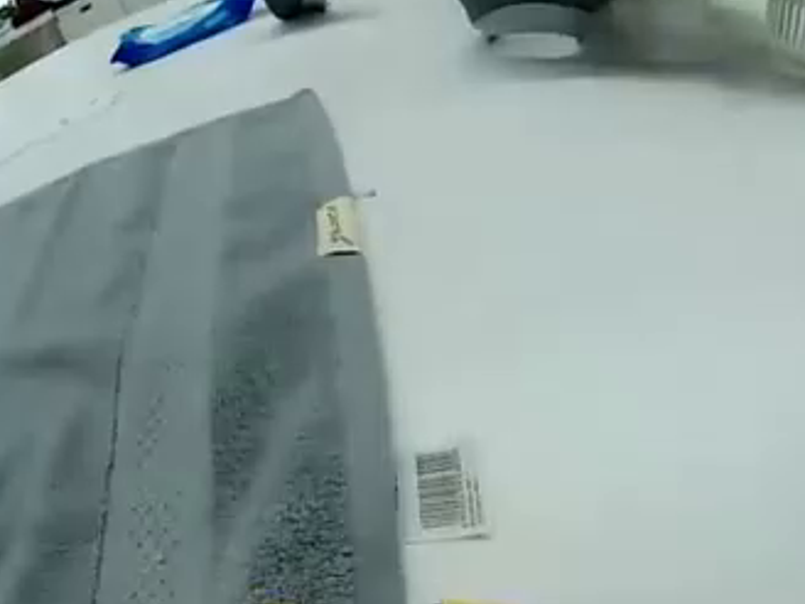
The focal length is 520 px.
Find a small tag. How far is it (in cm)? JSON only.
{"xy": [440, 477], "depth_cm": 14.7}
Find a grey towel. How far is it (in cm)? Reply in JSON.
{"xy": [87, 430], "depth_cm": 18.3}
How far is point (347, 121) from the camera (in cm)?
27.8
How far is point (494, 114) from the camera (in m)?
0.256
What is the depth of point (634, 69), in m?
0.272
